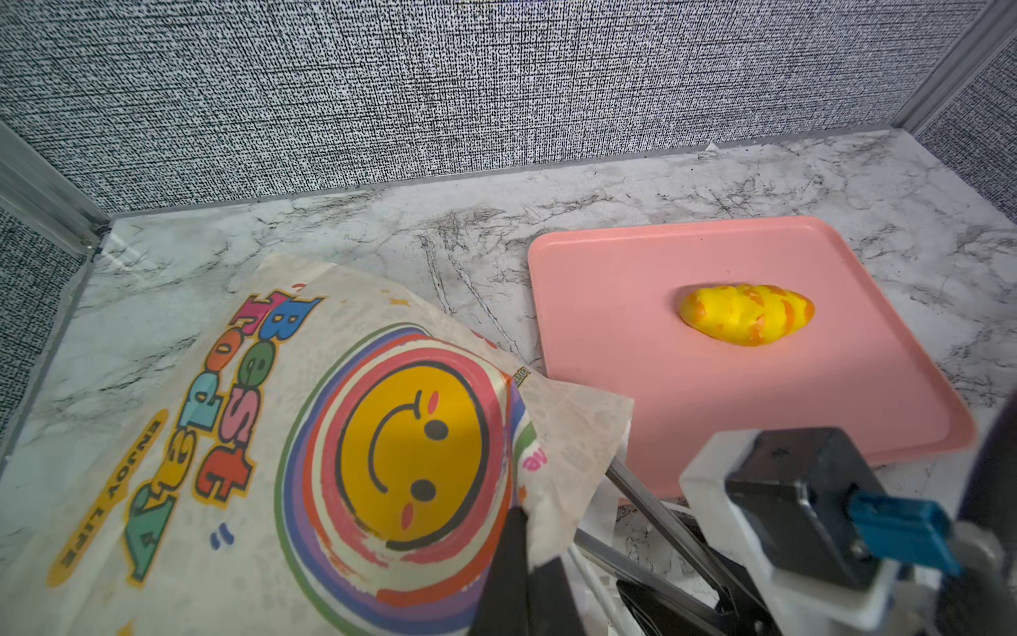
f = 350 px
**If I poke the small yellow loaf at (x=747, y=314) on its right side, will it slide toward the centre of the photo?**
yes

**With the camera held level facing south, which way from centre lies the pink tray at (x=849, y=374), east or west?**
west

